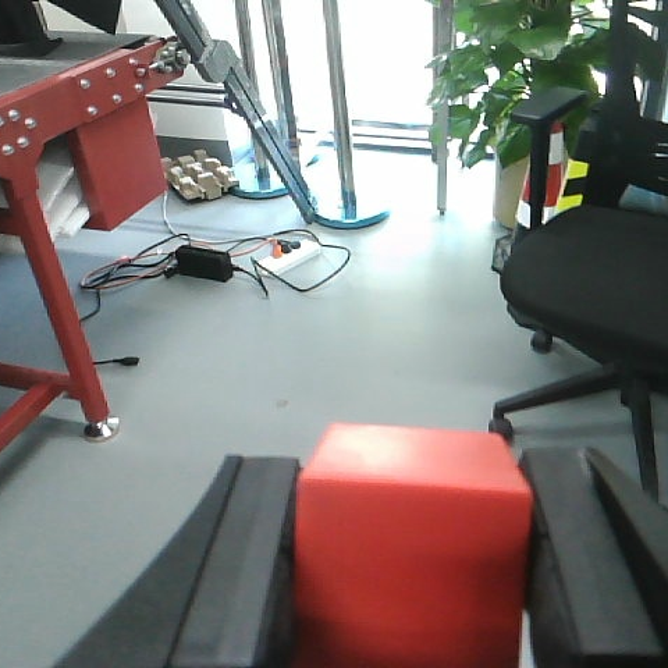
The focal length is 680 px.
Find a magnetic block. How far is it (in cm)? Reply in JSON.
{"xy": [412, 532], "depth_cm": 8.8}
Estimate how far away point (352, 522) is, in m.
0.088
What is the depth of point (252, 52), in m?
2.360
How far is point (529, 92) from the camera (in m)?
1.937
